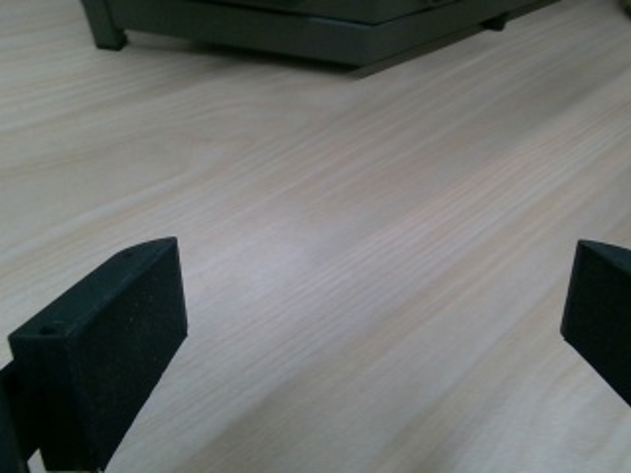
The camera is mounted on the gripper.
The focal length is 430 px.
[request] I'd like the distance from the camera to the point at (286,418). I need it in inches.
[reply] 3.5
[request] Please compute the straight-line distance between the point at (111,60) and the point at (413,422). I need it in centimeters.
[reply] 17.8
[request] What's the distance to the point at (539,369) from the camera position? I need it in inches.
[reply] 3.9
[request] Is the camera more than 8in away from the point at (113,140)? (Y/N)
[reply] N
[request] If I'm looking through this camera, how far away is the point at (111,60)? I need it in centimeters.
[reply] 17.9
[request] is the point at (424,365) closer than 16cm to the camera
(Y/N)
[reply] Y
